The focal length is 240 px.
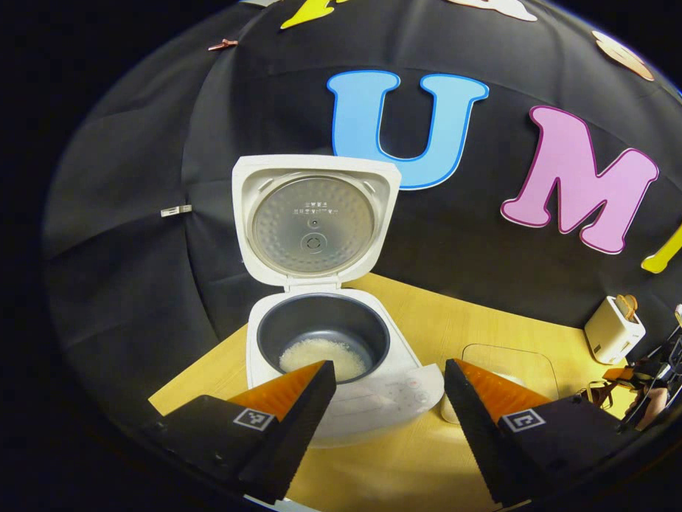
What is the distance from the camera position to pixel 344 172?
0.307m

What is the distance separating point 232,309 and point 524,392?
3.011 feet

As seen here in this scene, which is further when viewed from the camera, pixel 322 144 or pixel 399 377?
pixel 322 144

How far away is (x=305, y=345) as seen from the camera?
1.379 feet

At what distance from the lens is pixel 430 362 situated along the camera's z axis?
438 mm

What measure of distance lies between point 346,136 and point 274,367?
1.661 feet

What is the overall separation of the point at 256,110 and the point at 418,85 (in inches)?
17.37

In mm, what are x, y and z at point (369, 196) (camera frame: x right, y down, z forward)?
(40, -100, 339)

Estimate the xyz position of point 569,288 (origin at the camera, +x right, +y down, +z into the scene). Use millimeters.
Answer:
(589, 97, 397)

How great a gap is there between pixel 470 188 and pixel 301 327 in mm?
456

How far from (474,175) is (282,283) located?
1.420ft

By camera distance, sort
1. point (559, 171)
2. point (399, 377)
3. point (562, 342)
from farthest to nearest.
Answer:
1. point (562, 342)
2. point (559, 171)
3. point (399, 377)

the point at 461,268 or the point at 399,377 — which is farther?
the point at 461,268

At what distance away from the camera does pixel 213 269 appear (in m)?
0.740

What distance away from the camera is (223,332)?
2.647 ft

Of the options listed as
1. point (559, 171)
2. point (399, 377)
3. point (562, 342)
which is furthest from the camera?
point (562, 342)

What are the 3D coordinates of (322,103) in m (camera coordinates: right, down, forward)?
(-0.065, -0.390, 0.435)

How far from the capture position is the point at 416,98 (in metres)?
0.344

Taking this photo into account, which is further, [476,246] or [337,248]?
[476,246]

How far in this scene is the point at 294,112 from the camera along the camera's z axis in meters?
0.478

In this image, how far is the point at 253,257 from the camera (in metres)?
0.364

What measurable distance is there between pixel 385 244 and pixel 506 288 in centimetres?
36.0

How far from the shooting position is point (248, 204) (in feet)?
1.016
